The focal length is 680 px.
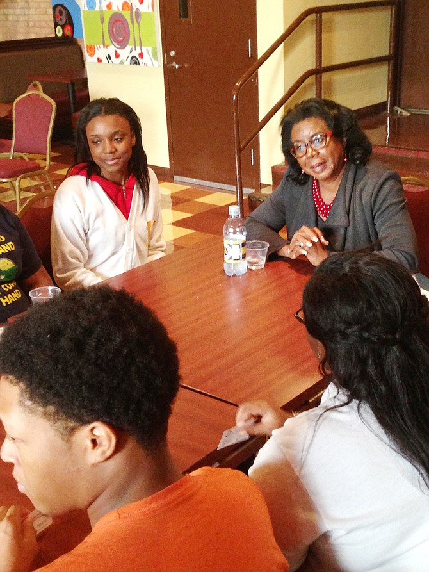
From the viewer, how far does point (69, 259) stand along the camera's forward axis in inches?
100

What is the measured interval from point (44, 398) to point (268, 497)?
47 centimetres

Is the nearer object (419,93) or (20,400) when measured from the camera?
(20,400)

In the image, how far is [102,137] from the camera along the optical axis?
8.69 ft

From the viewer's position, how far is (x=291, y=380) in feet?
5.25

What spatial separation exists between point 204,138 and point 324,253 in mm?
4052

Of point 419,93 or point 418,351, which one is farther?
point 419,93

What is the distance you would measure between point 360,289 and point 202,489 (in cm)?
48

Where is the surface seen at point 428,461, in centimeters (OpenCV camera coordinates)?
(34, 28, 110)

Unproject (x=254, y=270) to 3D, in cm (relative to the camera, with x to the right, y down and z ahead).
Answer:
(14, -5, 233)

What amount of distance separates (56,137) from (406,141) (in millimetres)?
4801

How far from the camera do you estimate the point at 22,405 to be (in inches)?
36.1

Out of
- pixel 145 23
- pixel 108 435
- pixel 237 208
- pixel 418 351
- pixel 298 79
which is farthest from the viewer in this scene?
pixel 145 23

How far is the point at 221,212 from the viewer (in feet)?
17.8

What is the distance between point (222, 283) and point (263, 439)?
816 mm

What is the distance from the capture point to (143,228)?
111 inches

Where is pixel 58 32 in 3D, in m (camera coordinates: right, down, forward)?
(-1.96, -3.18, 8.55)

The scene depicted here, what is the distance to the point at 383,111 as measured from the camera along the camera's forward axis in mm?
6109

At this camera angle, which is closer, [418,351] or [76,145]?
[418,351]

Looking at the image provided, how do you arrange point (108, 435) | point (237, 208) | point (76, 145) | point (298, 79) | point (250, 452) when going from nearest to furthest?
point (108, 435)
point (250, 452)
point (237, 208)
point (76, 145)
point (298, 79)

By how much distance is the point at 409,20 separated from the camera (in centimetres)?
577

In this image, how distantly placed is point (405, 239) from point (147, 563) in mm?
1673

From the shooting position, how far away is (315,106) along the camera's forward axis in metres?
2.37
